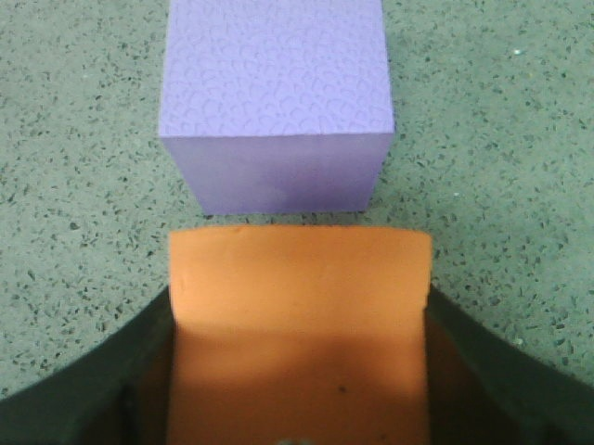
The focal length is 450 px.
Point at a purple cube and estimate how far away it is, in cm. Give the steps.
Position in the image: (277, 122)
Edge pixels: (161, 107), (391, 107)
Size in the image = 391 - 161 = 230 px
True size ≈ 5.9 cm
Distance from the camera = focal length * true size / size in the image = 450 * 5.9 / 230 = 11.5 cm
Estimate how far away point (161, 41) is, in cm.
20.1
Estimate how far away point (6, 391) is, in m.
0.15
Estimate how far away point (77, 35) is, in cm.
20.3
